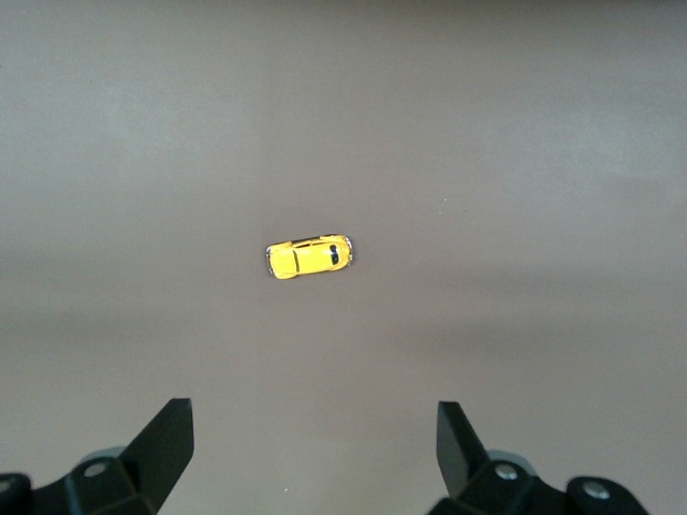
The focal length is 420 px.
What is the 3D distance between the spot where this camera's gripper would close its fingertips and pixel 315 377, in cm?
45.1

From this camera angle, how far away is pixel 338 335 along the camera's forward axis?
0.59 metres

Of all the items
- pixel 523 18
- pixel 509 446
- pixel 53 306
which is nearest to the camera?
pixel 523 18

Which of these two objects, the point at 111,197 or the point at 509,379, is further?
the point at 509,379

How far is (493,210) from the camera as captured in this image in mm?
561

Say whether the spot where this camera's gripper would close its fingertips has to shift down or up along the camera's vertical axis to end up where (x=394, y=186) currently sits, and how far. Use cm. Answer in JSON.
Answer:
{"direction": "up", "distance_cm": 15.7}

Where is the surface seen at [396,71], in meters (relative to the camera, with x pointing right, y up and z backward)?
(0.064, 0.240, -0.528)

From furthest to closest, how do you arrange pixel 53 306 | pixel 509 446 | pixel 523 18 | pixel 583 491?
1. pixel 509 446
2. pixel 53 306
3. pixel 523 18
4. pixel 583 491

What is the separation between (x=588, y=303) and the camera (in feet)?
1.92

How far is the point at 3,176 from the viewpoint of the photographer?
541mm

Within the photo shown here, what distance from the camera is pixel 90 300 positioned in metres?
0.57

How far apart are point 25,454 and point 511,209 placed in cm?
78.6

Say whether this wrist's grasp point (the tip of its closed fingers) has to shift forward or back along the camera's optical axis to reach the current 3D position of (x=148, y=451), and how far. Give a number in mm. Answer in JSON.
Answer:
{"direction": "back", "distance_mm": 48}

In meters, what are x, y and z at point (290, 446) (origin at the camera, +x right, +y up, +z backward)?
(-0.083, -0.281, -0.618)

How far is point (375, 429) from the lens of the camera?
2.017ft

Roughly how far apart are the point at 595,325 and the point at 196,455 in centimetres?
61.4

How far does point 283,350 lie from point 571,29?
56.9 centimetres

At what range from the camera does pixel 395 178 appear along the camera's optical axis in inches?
21.74

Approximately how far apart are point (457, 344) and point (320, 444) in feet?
0.83

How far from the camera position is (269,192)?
553 mm

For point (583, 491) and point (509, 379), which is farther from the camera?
point (509, 379)

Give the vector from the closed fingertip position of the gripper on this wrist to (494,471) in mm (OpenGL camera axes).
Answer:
(49, 6, 59)

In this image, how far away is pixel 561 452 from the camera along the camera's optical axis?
2.046ft

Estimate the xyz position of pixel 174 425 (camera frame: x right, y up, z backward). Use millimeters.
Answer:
(-56, -54, -135)

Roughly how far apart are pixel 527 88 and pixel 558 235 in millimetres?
200

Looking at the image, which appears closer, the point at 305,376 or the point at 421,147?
the point at 421,147

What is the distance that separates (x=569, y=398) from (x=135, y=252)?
65.4cm
